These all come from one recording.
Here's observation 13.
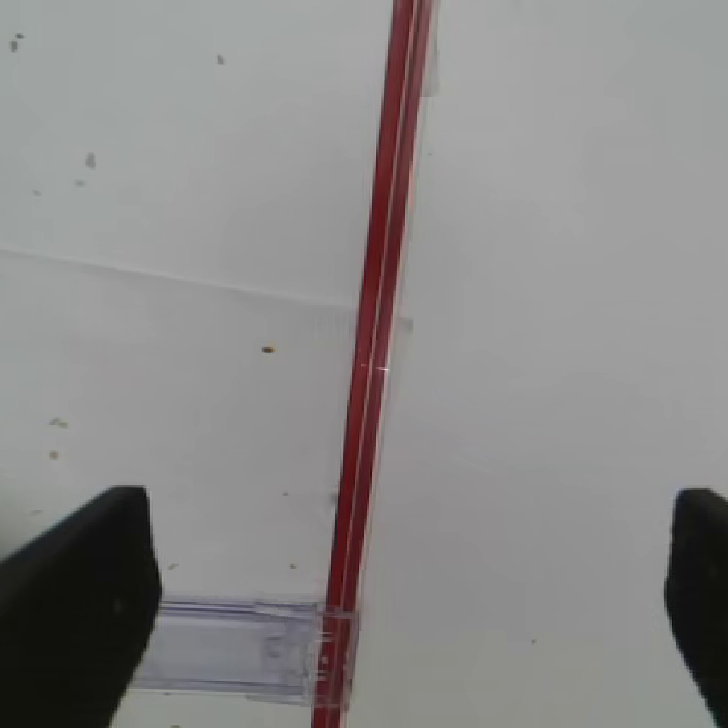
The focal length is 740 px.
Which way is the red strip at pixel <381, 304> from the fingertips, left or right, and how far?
Left 0.9 centimeters
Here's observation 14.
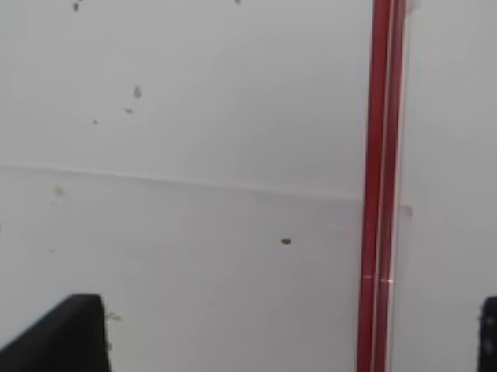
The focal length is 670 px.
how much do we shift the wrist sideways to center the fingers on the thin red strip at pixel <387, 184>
Right 3.3 centimeters
